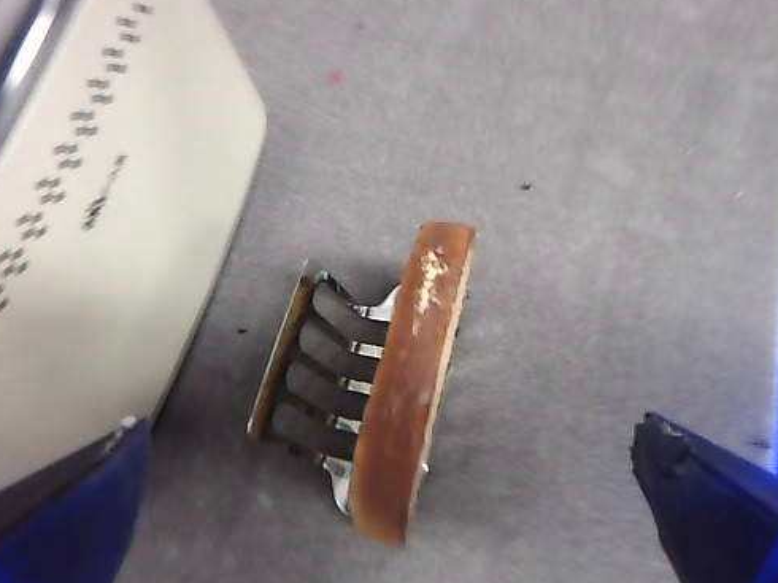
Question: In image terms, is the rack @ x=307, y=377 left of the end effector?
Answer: Yes

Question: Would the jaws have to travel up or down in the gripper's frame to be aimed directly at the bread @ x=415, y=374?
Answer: Down

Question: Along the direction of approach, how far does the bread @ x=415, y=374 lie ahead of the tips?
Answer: 71 mm

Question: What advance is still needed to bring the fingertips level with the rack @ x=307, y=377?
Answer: 208 mm

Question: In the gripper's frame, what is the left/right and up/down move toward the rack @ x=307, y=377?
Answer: 45 mm left and 93 mm down

